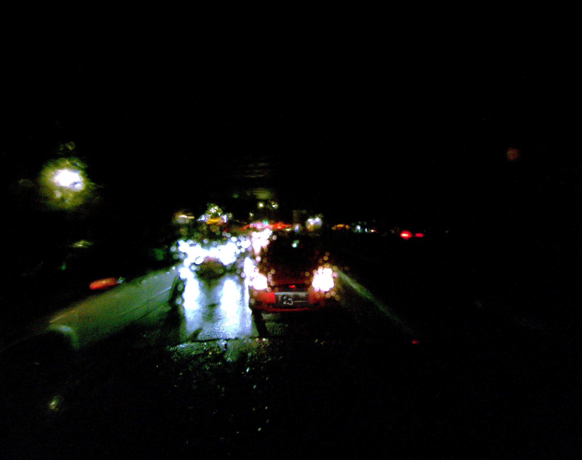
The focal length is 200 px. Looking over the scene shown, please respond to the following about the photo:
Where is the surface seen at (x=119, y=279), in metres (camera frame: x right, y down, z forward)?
(-2.38, 0.65, 2.81)

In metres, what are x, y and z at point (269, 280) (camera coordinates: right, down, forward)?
(-0.40, 0.86, 3.65)

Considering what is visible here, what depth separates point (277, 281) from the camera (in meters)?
3.58

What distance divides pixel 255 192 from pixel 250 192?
0.49 meters

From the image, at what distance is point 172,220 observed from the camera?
21.0m

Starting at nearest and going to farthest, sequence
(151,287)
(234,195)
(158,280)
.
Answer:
(151,287)
(158,280)
(234,195)

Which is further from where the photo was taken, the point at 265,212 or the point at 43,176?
the point at 265,212

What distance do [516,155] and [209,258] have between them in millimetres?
8567

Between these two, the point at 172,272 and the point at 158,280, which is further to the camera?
the point at 172,272

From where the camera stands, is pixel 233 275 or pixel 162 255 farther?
pixel 233 275

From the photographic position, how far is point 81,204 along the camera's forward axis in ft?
38.3

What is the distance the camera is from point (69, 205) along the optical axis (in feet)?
36.3

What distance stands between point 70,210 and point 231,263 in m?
10.2

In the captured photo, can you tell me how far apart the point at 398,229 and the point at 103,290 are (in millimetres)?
51295

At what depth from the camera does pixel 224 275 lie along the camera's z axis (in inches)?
317

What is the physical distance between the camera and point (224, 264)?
8.29 m

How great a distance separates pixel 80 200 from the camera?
38.3 ft

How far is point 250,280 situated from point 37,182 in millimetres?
12924

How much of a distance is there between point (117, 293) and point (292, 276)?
8.42 ft

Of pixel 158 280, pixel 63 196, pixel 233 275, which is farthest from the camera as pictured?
pixel 63 196

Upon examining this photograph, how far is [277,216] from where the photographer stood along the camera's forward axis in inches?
2805

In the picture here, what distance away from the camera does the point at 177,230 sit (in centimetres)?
2169

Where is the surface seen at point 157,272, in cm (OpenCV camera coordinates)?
(-261, 78, 396)
